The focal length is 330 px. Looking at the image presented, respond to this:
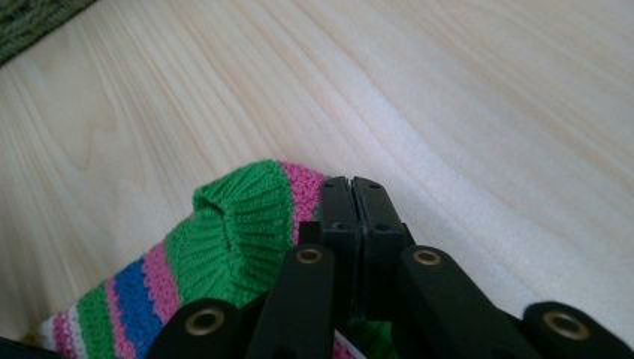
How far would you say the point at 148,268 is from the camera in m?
0.121

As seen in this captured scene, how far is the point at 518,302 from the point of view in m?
0.105

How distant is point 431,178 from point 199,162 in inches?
3.91

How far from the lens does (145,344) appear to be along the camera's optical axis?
11.0 centimetres

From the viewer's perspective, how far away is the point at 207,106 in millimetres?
156

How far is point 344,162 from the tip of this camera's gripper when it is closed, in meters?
0.024

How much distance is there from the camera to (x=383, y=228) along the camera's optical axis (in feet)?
0.248

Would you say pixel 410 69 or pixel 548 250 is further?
pixel 410 69

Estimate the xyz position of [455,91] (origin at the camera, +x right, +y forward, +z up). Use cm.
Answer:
(5.7, 13.3, 3.6)

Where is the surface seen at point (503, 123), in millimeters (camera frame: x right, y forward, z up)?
(72, 125, 22)

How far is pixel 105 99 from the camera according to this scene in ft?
0.563

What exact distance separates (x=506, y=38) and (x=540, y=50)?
0.046 ft

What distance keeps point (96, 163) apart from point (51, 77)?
74 millimetres

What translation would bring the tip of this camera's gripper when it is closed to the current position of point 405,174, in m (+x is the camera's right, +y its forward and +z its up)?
(0.026, 0.014, 0.008)

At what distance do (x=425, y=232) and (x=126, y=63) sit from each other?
176 mm

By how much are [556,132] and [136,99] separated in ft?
0.622

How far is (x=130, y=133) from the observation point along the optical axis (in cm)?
16.0

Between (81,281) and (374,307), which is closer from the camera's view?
(374,307)

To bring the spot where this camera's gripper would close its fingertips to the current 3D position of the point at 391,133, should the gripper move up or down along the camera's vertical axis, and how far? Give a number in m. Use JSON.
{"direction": "up", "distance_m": 0.025}

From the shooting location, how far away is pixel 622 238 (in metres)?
0.105

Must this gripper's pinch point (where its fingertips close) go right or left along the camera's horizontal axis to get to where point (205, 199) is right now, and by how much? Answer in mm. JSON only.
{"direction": "left", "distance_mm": 44}

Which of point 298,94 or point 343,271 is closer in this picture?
point 343,271

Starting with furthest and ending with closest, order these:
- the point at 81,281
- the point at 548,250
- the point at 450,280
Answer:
the point at 81,281 > the point at 548,250 > the point at 450,280

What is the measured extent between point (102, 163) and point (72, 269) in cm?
5.0

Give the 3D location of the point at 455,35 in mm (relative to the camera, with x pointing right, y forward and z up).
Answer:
(61, 142, 63)

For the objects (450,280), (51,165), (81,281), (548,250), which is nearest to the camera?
(450,280)

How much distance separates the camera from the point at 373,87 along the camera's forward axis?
141 millimetres
